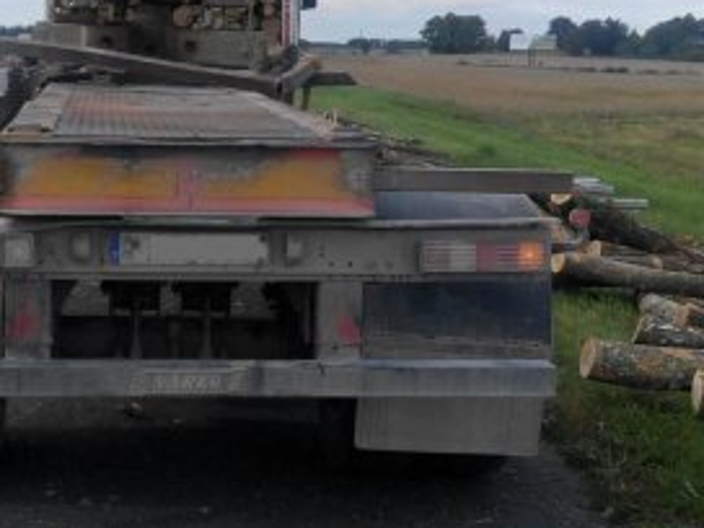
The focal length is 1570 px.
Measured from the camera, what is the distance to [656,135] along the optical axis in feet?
139

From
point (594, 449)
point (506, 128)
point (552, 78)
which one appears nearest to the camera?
point (594, 449)

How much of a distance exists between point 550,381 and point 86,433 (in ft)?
7.04

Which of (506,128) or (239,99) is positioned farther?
(506,128)

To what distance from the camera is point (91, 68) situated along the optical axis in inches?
354

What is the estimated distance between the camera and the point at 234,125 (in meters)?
5.79

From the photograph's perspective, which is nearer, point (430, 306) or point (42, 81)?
point (430, 306)

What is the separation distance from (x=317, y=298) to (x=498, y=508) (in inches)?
45.0

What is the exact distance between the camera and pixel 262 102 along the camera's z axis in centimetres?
764

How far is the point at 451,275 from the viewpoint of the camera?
5319 millimetres

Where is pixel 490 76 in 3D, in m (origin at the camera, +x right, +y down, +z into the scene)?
(6.42, -8.76, 73.97)

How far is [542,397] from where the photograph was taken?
545cm

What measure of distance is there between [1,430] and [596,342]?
2.69m

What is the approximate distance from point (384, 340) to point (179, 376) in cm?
71

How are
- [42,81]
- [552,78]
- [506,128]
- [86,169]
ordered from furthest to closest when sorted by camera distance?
[552,78] > [506,128] > [42,81] > [86,169]

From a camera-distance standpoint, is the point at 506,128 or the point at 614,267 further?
the point at 506,128

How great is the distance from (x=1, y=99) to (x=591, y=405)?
12.4 ft

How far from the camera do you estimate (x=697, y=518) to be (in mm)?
5727

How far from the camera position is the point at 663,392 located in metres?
7.51

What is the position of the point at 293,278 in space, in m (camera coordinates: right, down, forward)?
(-0.19, 0.05, 5.23)

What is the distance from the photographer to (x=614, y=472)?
249 inches

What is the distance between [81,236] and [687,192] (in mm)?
18632

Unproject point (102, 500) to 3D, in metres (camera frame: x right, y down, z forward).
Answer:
(-0.91, 0.86, 5.68)
